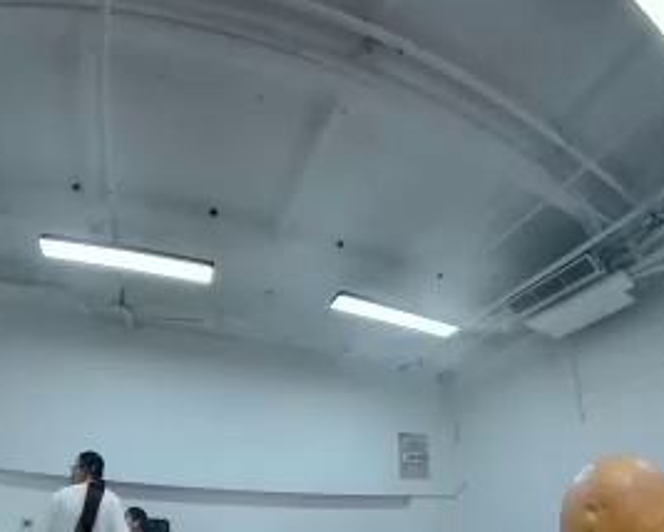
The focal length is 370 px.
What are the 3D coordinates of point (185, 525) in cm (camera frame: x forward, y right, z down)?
(299.4, -151.4, 254.0)

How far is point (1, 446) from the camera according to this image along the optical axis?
8.742 feet

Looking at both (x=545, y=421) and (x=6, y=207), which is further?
(x=545, y=421)

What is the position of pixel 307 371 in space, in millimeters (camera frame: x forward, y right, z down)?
(4463, -301, 1273)

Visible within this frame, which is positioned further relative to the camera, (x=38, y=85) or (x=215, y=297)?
(x=215, y=297)

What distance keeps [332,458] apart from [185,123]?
3.656 m

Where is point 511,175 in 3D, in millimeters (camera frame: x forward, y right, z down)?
(2868, 1342, -740)

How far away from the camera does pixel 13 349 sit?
3266 mm

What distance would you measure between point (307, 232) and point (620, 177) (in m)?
2.723

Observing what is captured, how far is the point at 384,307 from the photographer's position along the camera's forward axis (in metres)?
3.273

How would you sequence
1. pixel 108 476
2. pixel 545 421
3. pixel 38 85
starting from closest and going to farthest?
1. pixel 38 85
2. pixel 108 476
3. pixel 545 421

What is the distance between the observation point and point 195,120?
103.46 inches

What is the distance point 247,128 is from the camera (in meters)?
2.713

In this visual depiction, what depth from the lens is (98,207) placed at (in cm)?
302.7

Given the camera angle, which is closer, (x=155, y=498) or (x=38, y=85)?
(x=38, y=85)

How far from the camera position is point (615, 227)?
279.1 cm

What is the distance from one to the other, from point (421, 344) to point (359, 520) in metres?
2.373

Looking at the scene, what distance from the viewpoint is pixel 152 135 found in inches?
105.39

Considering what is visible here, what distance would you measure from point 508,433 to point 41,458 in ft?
17.346

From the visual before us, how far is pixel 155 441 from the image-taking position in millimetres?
3336

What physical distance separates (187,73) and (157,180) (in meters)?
0.939

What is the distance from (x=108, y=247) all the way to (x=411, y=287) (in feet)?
9.708

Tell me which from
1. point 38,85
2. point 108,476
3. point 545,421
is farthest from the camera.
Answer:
point 545,421
